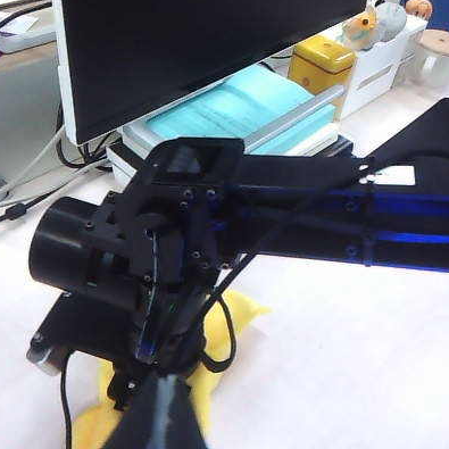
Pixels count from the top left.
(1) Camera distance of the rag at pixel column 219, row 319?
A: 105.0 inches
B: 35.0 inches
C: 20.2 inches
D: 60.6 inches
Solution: C
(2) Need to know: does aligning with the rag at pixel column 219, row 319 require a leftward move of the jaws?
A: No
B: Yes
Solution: A
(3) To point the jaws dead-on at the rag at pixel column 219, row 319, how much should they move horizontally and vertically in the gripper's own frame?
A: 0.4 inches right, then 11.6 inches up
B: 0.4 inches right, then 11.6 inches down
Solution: B
